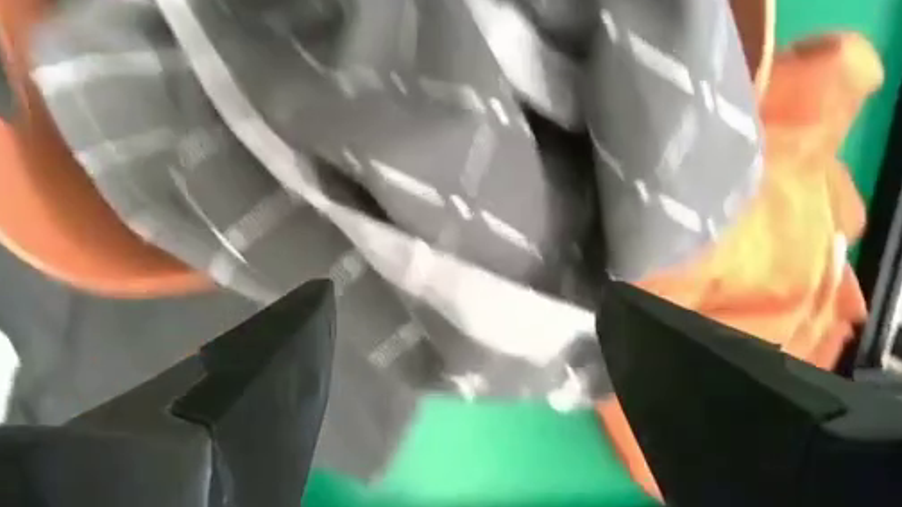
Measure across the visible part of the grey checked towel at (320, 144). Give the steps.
Physical size ≈ 22.0 cm
Edges: (70, 144), (759, 144)
Size in the image = 759 - 70 = 689 px
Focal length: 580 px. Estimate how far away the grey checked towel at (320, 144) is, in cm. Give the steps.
Depth = focal length * physical size / size in the image = 580 * 22.0 / 689 = 18.5 cm
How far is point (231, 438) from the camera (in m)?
0.06
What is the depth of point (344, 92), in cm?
17.3
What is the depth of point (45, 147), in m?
0.20
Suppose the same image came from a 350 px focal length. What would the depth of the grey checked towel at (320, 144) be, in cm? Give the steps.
Depth = focal length * physical size / size in the image = 350 * 22.0 / 689 = 11.2 cm
